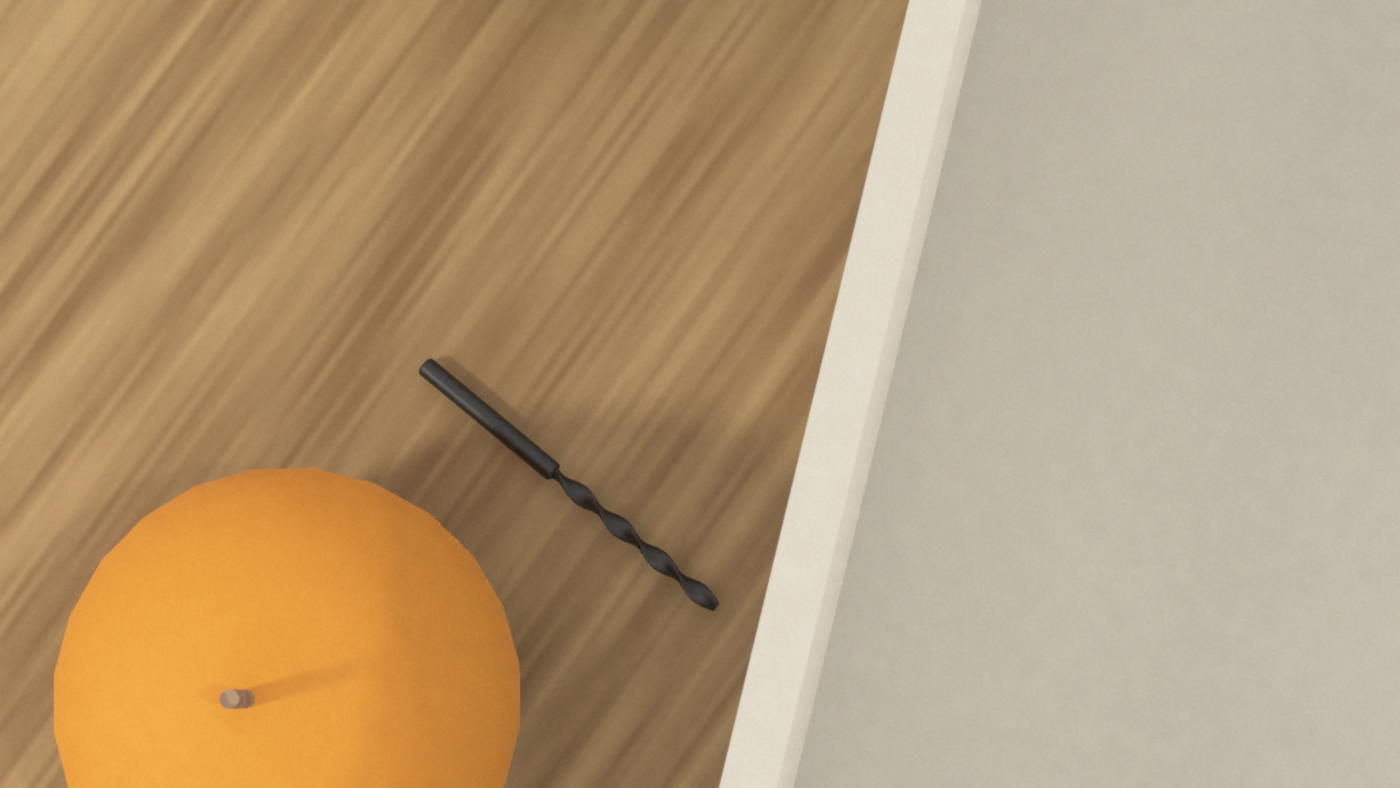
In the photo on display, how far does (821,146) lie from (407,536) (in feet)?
0.31

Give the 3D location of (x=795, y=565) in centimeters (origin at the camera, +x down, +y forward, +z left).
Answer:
(1.6, 27.0, -0.9)

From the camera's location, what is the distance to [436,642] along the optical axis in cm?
39.0

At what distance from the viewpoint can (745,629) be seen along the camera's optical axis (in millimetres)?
439

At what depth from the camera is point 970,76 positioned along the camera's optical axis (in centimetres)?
44.3

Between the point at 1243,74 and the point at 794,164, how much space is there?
2.75 inches

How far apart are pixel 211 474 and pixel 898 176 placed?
0.653 ft

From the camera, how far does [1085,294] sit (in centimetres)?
43.9

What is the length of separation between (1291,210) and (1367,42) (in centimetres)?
2.8

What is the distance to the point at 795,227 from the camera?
0.45 m

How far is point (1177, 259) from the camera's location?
43.9 centimetres

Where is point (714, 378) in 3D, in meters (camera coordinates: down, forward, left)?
(-0.002, 0.443, -0.002)

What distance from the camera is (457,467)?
0.44 meters

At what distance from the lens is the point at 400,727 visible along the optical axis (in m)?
0.39

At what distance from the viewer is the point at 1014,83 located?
1.452ft

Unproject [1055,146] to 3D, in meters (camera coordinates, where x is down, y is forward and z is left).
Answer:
(-0.038, 0.441, -0.054)

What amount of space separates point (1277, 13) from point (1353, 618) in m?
0.09

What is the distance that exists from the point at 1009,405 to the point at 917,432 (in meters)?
0.01
